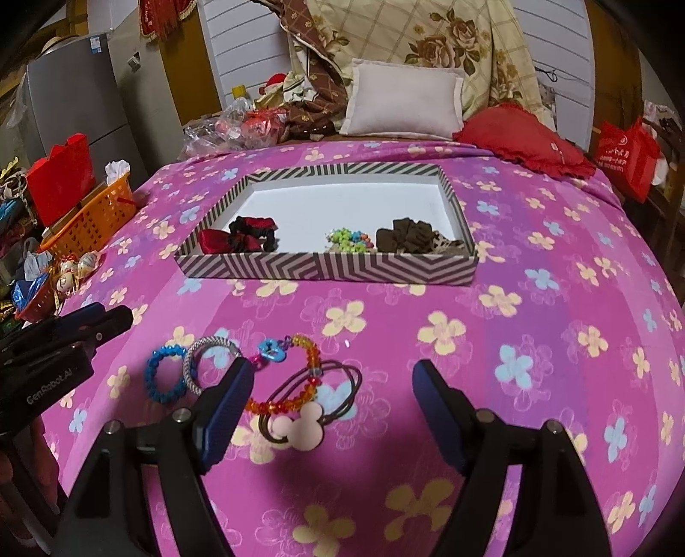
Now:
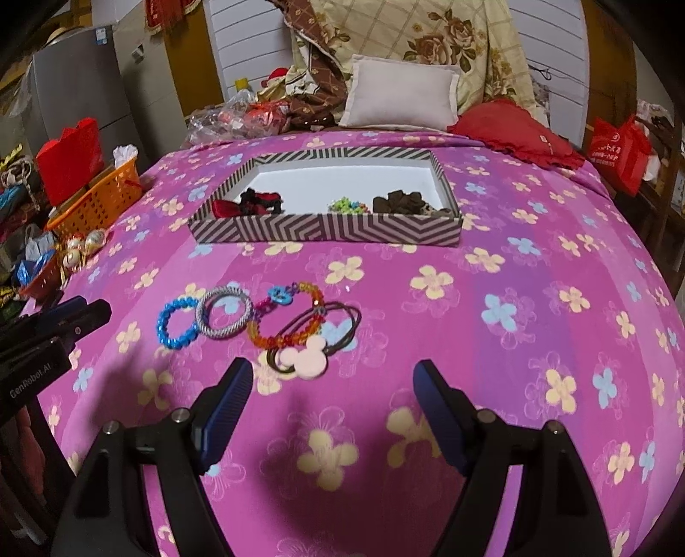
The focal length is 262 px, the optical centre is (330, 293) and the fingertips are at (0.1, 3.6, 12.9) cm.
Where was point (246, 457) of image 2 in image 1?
[242, 524]
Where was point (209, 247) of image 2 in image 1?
[198, 282]
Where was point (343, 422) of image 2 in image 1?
[339, 496]
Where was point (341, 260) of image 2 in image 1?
[340, 306]
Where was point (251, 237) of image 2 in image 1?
[241, 274]
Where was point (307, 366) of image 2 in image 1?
[301, 438]
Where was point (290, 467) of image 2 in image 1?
[286, 536]
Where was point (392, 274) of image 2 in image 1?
[397, 324]
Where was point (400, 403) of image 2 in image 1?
[400, 480]
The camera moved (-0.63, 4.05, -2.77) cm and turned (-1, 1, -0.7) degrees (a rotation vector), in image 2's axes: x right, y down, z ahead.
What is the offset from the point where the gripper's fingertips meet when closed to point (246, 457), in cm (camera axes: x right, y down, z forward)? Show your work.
In image 1: (242, 524)
Lens distortion: too large to triangulate
Depth by eye ~ 14.4 cm
Right of the camera ~ -5.6 cm
Down from the camera ~ 11.0 cm
From the fingertips = (right, down, depth) - fingertips = (-5.6, 11.0, 14.4) - (0.1, 3.6, 12.9) = (-5.7, 7.4, 1.5) cm
If I closed now, would that point be between the fingertips? no
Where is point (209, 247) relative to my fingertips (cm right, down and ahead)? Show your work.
In image 1: (198, 282)
Lens distortion: too large to triangulate
Depth by eye ~ 31.5 cm
Right of the camera ~ -15.9 cm
Down from the camera ~ -6.1 cm
From the fingertips = (right, down, depth) - fingertips = (-15.9, -6.1, 31.5) - (0.1, 3.6, 12.9) = (-16.0, -9.7, 18.6) cm
If I closed now, would that point be between the fingertips? no
